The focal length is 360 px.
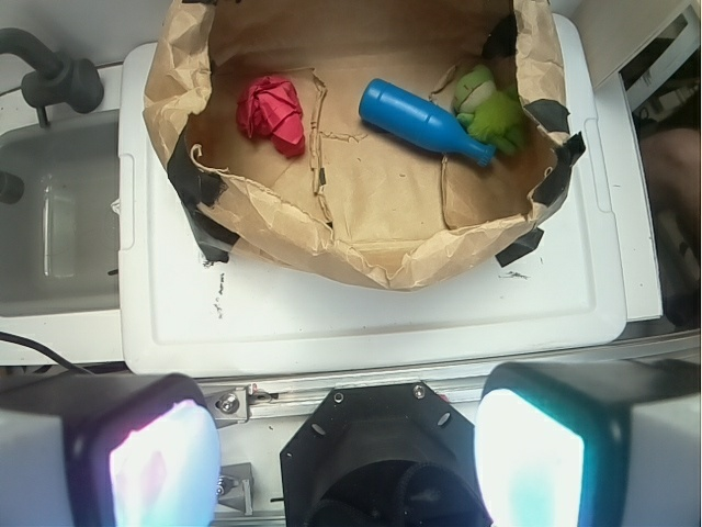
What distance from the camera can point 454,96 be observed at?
303 mm

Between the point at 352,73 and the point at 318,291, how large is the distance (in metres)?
0.19

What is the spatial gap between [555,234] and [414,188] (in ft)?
0.41

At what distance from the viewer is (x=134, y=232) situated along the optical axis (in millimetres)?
314

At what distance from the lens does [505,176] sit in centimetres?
29.9

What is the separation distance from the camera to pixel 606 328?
29.1cm

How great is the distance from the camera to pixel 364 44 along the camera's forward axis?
1.011 feet

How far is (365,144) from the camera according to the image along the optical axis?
12.08 inches

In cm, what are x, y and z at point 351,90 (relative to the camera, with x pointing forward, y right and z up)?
(31.1, 1.6, 15.5)

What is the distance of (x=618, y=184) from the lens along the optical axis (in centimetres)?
30.4

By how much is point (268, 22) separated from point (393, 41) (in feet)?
0.35

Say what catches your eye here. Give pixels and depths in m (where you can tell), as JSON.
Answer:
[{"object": "red paper", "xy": [272, 113], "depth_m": 0.269}, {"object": "brown paper bag", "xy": [330, 235]}]

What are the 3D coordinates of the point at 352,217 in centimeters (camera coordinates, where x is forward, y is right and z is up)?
(29.9, 1.6, 4.2)

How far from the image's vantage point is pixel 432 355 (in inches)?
11.59

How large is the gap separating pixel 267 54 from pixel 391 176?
0.15 metres
